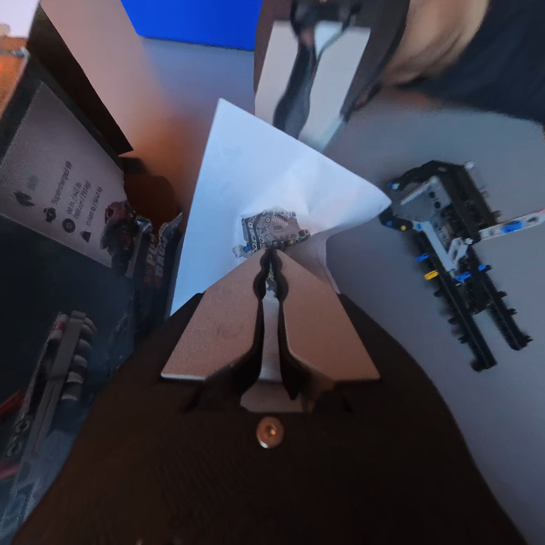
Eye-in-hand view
Input: depth from camera for the lego set box at (59,191)
In centimetres, please.
Output: 9.6 cm.
Input: Any idea how far the lego set box at (59,191) is from the point at (438,134), in centimetres?
Output: 34.2 cm.
Input: Q: distance between the point at (267,202) and the point at (56,358), in centimetres?
Output: 13.8 cm.
Input: How far away does the point at (399,279) sit from the point where this was shot, in centimetres?
Output: 20.6 cm.
Input: How far is the point at (83,263) from where the picture was taken, in centimetres?
Output: 10.9 cm.
Input: camera to the point at (345,532) distance pls
In centimetres, please.
Output: 3.8 cm.
Input: depth from camera for the point at (267,202)
In centimetres, please.
Output: 16.0 cm.
